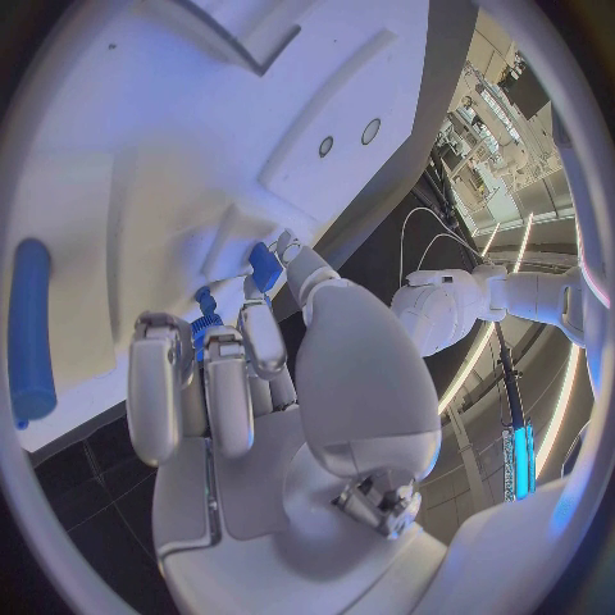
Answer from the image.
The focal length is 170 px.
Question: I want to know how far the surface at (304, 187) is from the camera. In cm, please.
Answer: Close to 11.7 centimeters.

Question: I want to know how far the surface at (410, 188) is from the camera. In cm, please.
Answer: Close to 46.3 centimeters.

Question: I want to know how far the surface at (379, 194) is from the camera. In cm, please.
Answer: Close to 27.6 centimeters.

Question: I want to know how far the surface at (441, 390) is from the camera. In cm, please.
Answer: Close to 92.1 centimeters.

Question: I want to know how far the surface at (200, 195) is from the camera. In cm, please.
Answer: Close to 7.1 centimeters.

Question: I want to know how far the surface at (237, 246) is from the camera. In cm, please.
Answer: Close to 11.5 centimeters.

